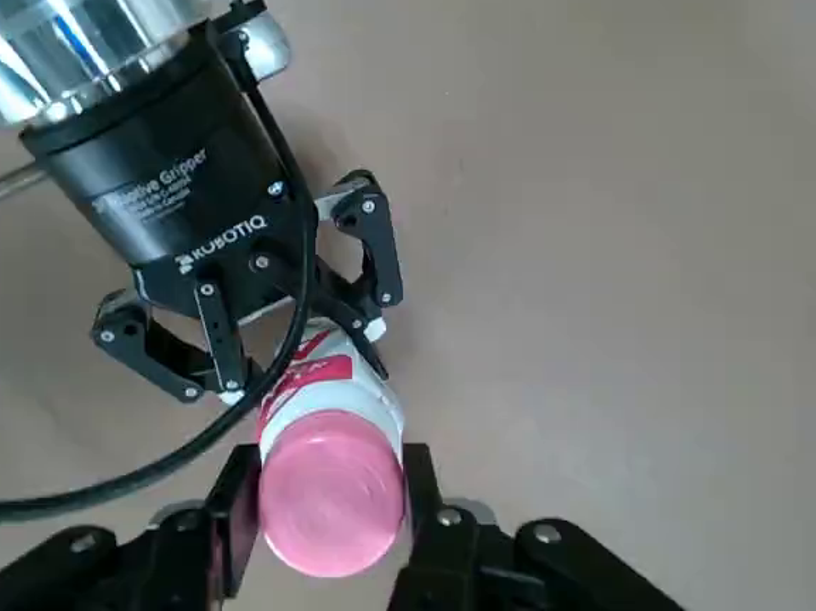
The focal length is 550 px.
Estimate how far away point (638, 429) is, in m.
0.344
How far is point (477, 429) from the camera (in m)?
0.342
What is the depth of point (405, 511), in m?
0.136
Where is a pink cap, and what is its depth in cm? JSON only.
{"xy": [327, 491], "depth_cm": 13.2}
